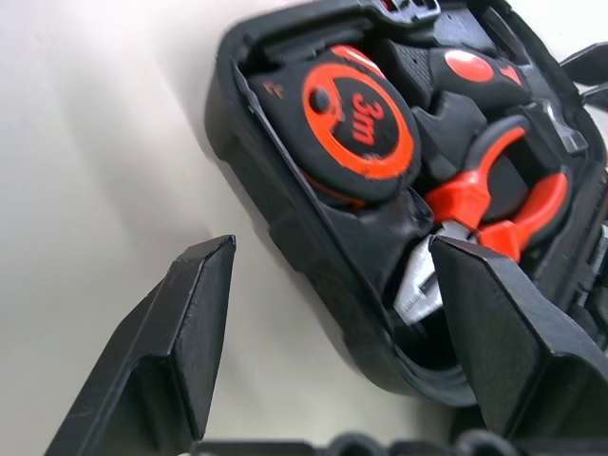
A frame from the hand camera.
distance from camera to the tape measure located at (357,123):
12.7 centimeters.
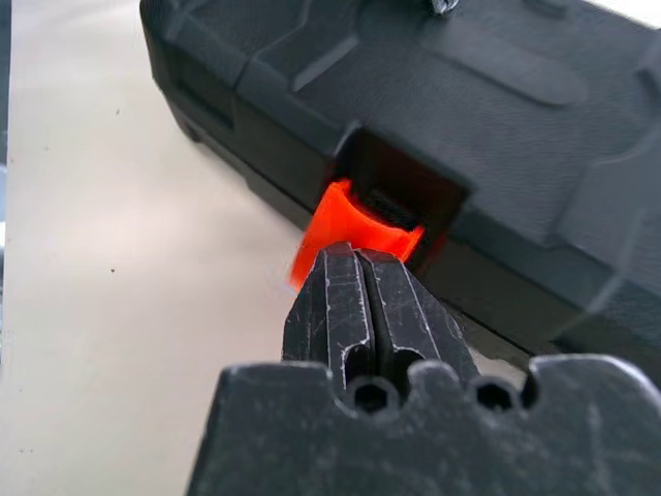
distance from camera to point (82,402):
13.2 centimeters.
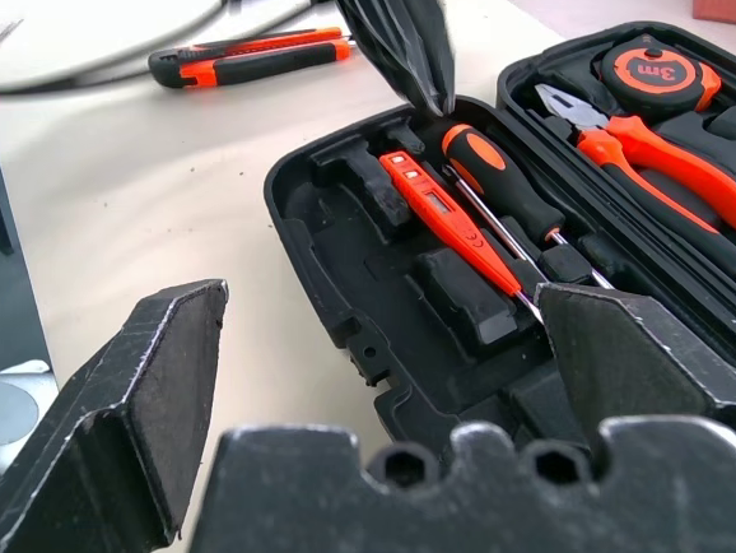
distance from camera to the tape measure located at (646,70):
30.1 centimeters.
